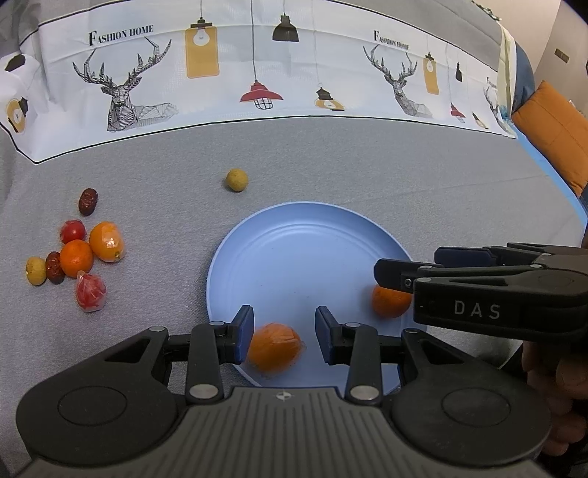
Relative to where the yellow-green round fruit at pixel (236, 179) is in the frame, is the blue plate at pixel (294, 257) up or down?
down
What is the depth of the wrapped orange fruit at pixel (274, 352) relative to the yellow-green round fruit at pixel (236, 179), as seen from the camera: farther or closer?
closer
Horizontally in the image, is the dark red date on the left or the right of the blue plate at pixel (294, 257)?
left
